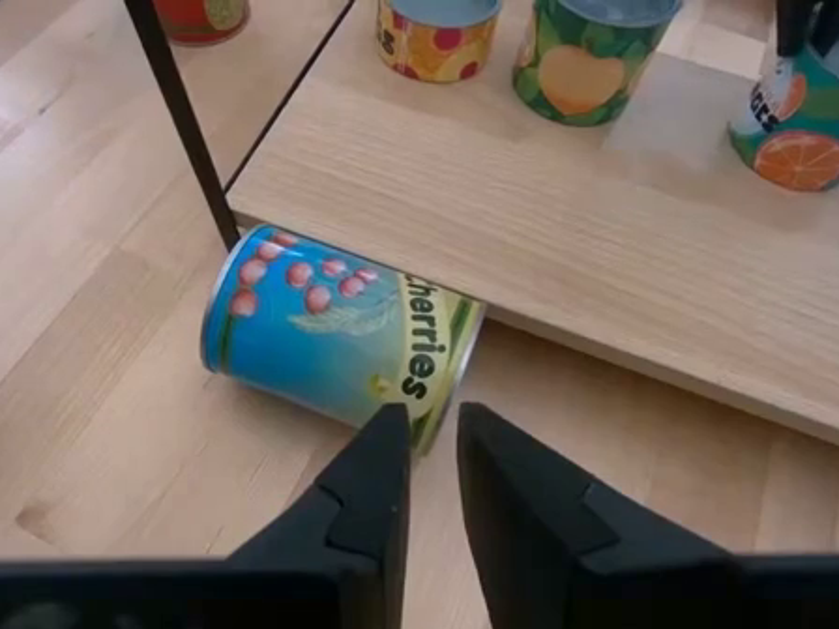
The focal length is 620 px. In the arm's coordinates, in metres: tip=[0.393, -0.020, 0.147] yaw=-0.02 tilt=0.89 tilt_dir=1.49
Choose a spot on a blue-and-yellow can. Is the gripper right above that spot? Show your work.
Blue-and-yellow can: at (334, 337)
Spot straight below the gripper: (381, 583)
Gap right in the picture: about -0.021 m
Gap up in the picture: about 0.075 m
Picture right, in the arm's axes = (cos(yaw), sin(yaw)) = (cos(-0.02), sin(-0.02)) = (1.000, -0.020)
Picture up, in the arm's axes = (-sin(yaw), cos(yaw)) = (0.020, 1.000)
Move = gap right * picture right + gap up * picture up = -0.021 * (1.000, -0.020) + 0.075 * (0.020, 1.000) = (-0.019, 0.075) m
New position = tip + move = (0.393, -0.020) + (-0.019, 0.075) = (0.374, 0.055) m
Length of the move = sqrt((-0.019)^2 + 0.075^2) = 0.077 m
Lined up (within 0.02 m)? 0.077 >= 0.02, so no
